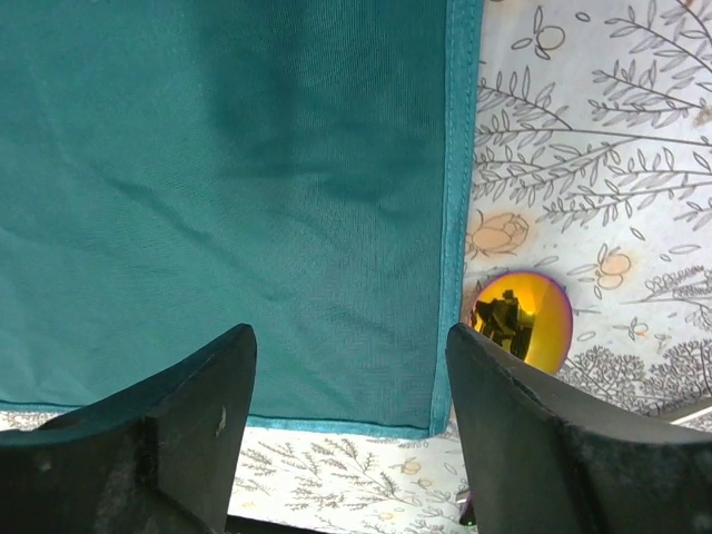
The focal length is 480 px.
which is deeper the spot at pixel 651,59 or the spot at pixel 33,266
The spot at pixel 33,266 is the farther one.

Estimate the distance between the camera and the spot at pixel 651,334.
It's 19.3 centimeters away.

From the spot at pixel 455,238, how far is the spot at pixel 651,59?
I'd say 7.7 centimeters.

Ranking the spot at pixel 692,284 and the spot at pixel 633,409 by distance from the camera, which comes out farther?
The spot at pixel 633,409, I'd say.

